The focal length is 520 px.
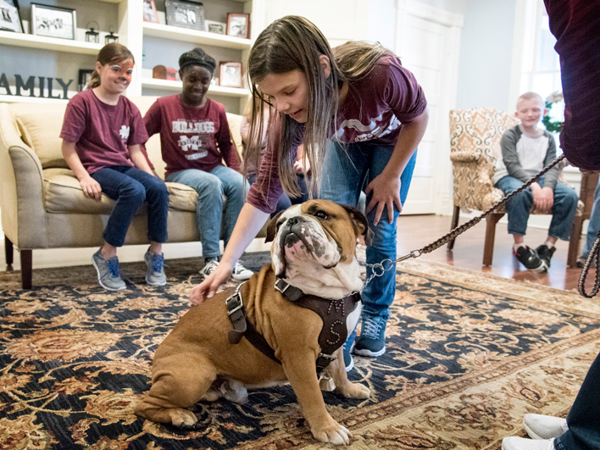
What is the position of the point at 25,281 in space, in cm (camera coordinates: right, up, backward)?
(-130, -27, -250)

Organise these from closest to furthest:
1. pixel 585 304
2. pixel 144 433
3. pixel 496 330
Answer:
pixel 144 433
pixel 496 330
pixel 585 304

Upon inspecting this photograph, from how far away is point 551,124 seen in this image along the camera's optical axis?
5331 mm

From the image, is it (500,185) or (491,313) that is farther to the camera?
(500,185)

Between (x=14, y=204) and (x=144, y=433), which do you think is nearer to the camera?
(x=144, y=433)

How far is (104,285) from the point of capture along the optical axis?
258 cm

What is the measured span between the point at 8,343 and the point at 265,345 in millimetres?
1061

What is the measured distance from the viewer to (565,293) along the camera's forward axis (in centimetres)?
277

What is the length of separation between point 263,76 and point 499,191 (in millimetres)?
2808

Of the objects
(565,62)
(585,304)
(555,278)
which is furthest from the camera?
(555,278)

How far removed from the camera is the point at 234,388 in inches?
54.1

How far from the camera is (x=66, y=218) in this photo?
8.59 feet

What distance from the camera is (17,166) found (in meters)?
2.48

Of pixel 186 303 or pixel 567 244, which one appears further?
pixel 567 244

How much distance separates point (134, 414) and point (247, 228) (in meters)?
0.55

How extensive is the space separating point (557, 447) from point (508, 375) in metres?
0.67

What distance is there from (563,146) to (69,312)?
1962 millimetres

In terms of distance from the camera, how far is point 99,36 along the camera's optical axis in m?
4.48

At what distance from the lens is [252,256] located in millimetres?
3530

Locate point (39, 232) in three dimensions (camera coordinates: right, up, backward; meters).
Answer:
(-1.26, -0.04, -2.55)

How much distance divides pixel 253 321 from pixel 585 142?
2.67 ft

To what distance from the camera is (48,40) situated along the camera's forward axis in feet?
13.4

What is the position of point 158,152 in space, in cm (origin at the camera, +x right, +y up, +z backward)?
(-93, 48, -345)
